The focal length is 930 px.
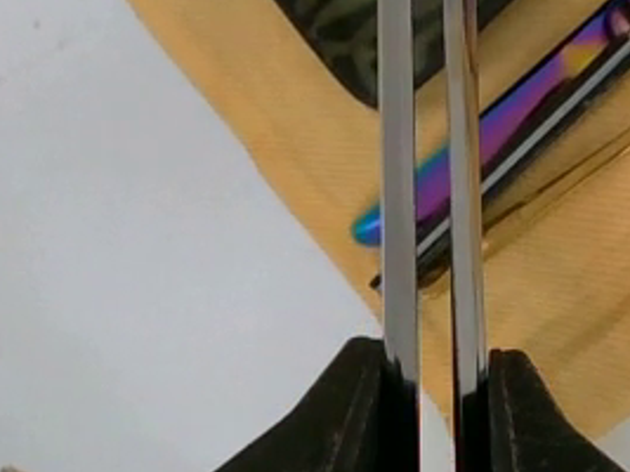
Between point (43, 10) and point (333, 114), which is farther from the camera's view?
point (43, 10)

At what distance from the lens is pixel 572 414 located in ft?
0.832

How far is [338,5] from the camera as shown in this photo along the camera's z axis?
271 millimetres

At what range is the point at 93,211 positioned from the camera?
1.316ft

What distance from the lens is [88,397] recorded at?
0.430 metres

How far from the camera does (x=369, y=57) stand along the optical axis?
0.867 feet

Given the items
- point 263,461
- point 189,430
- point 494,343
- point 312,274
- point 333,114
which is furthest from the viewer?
point 189,430

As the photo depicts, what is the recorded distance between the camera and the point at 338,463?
95 millimetres

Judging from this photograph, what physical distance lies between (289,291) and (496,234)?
0.094 m

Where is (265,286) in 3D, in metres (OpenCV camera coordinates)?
(-0.017, 0.019, 0.343)

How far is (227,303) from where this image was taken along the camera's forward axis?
0.358 metres

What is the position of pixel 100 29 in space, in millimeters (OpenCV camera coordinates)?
(-80, -79, 375)

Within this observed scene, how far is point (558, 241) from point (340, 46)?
0.275 ft

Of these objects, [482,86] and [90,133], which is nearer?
[482,86]

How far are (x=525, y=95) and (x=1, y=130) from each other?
264mm

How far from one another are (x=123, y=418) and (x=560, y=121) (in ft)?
0.826

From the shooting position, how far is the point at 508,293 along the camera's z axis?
0.271 metres

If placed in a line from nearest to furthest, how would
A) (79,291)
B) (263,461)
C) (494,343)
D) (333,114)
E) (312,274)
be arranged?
(263,461) → (494,343) → (333,114) → (312,274) → (79,291)

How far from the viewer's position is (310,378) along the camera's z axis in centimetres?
33.7

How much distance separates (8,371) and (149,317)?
0.114 meters

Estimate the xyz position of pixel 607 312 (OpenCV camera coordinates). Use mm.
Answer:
(82, 21, 249)

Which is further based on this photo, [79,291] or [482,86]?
[79,291]

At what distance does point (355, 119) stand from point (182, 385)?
0.148m
